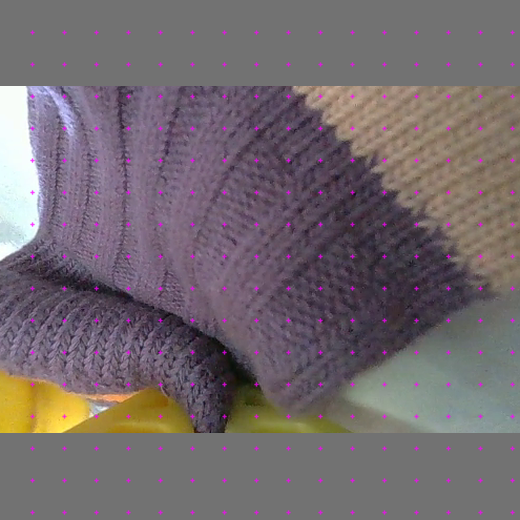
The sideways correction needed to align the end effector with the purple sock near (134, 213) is 1.5 centimeters left.
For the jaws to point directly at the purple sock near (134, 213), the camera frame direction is up.
